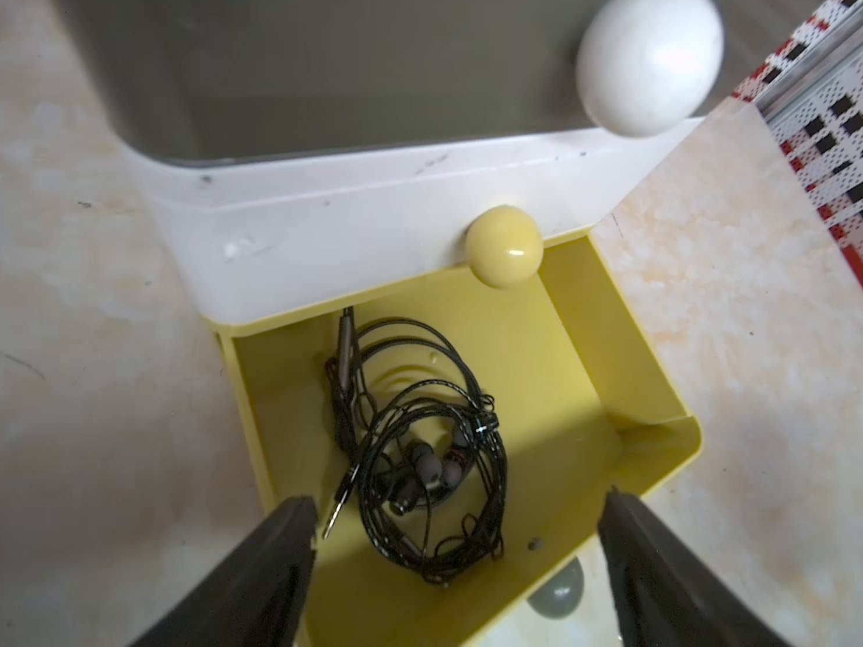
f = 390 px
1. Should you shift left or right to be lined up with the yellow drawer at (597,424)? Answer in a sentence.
Horizontally, the yellow drawer at (597,424) is offset from the gripper to the right.
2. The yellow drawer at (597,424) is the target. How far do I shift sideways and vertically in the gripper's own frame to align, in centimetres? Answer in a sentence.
To line the gripper up with the yellow drawer at (597,424) in its own frame, it should move 8.9 centimetres to the right and 9.4 centimetres down.
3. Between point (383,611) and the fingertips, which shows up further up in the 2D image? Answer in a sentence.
The fingertips are further up in the 2D image.
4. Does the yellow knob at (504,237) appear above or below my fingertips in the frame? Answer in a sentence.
In the frame, the yellow knob at (504,237) is above the fingertips.
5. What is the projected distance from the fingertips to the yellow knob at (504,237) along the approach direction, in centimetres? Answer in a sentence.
The approach-axis offset between the TCP and the yellow knob at (504,237) is 6.6 centimetres.
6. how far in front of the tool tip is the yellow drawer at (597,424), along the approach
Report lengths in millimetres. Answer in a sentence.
The approach depth from the fingertips to the yellow drawer at (597,424) is about 124 millimetres.
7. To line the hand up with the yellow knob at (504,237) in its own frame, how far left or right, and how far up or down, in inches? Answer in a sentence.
The in-plane displacement from the gripper axis to the yellow knob at (504,237) amounts to 0.6 inches to the right and 1.7 inches up.
